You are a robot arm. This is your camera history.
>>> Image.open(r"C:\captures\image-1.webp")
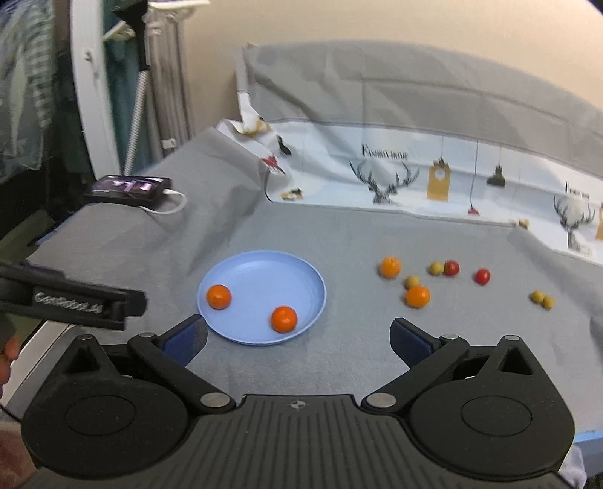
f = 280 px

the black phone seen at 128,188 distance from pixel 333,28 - 78.1 centimeters
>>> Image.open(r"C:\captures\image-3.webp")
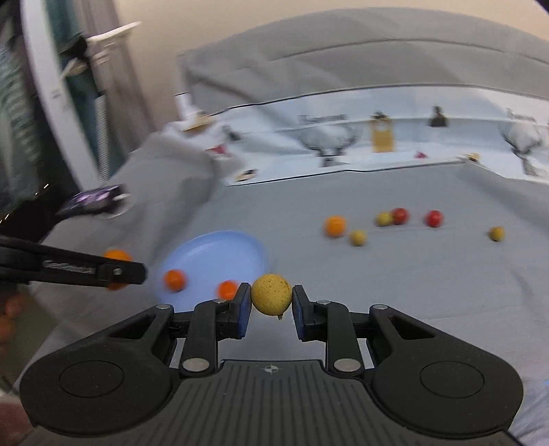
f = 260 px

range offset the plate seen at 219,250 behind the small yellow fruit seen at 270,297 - 33.9 centimeters
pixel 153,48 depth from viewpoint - 80.1 centimeters
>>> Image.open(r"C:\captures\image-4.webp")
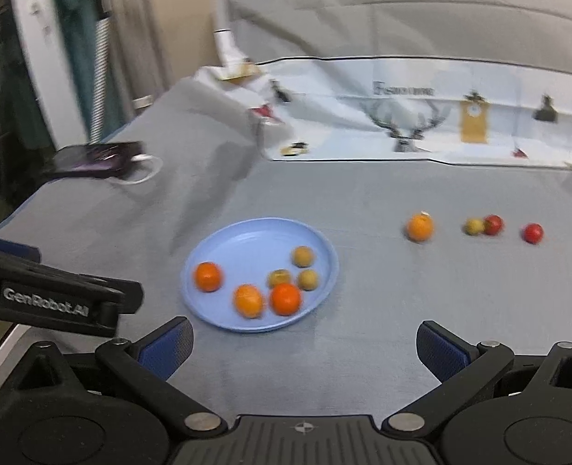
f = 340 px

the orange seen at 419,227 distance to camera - 46.0 centimeters
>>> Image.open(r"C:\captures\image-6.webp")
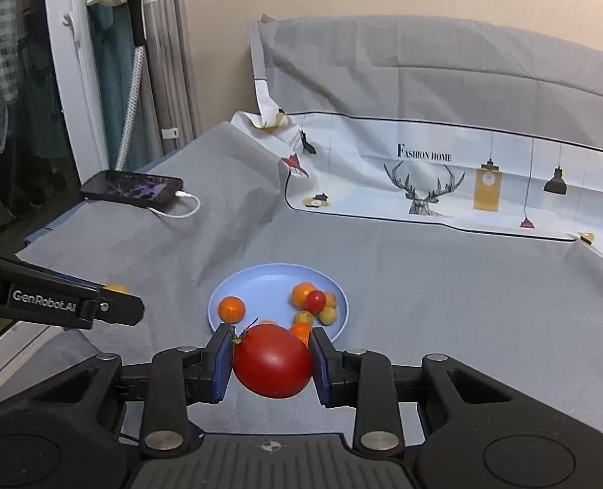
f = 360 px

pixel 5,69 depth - 97.4 centimeters
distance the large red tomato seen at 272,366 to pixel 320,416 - 31.6 centimeters
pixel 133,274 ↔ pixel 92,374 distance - 39.0 centimeters
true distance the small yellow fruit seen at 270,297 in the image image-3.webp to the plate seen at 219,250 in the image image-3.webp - 35.3 centimeters
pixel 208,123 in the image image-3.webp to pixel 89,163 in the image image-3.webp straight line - 74.3 centimeters
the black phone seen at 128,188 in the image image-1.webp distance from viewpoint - 39.4 centimeters
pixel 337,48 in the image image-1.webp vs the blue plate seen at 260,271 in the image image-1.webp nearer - the blue plate seen at 260,271 in the image image-1.webp
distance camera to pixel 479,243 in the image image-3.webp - 34.0 centimeters
